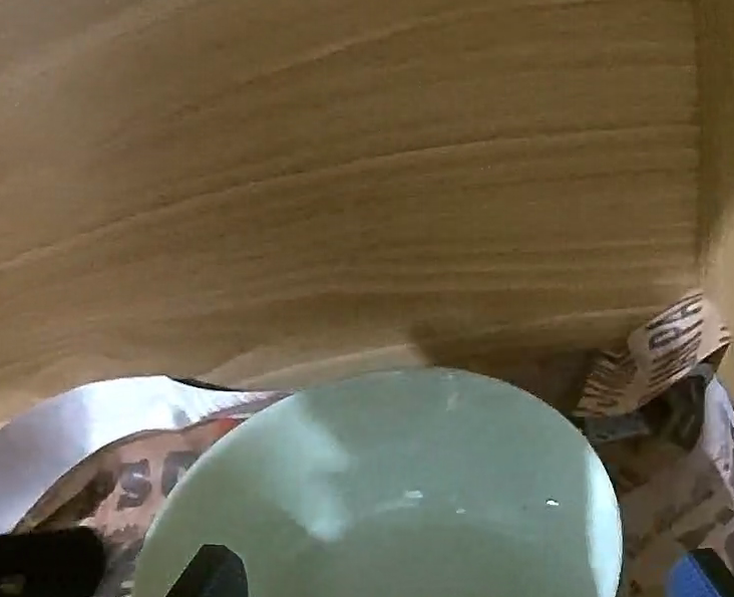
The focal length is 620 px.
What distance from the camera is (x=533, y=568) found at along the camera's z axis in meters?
0.18

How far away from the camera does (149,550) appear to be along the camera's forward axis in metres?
0.18

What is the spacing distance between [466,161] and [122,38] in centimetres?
13.6

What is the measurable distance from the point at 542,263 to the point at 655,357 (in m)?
0.06

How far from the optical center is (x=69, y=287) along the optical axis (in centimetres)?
26.2

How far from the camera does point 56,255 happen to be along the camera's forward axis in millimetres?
254

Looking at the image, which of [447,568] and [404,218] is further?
[404,218]

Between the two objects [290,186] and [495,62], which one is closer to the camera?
[495,62]

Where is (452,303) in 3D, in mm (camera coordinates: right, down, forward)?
(35, 2, 251)

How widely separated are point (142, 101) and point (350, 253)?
0.334 feet

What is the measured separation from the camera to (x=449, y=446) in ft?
0.68

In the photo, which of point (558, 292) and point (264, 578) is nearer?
point (264, 578)

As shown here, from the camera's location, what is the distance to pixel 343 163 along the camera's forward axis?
22.5cm

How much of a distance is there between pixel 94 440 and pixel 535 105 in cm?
25.6

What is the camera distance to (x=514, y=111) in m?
0.21

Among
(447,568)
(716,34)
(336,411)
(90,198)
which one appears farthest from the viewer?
(90,198)

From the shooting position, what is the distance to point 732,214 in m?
0.18

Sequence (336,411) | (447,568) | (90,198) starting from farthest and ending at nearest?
(90,198) → (336,411) → (447,568)

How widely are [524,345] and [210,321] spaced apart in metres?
0.14

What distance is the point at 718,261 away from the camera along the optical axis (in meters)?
0.20

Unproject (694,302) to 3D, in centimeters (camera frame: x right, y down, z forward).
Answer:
(12.9, -0.2, 22.2)

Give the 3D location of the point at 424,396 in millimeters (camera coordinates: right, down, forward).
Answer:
(20, 34, 212)

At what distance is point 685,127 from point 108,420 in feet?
0.95
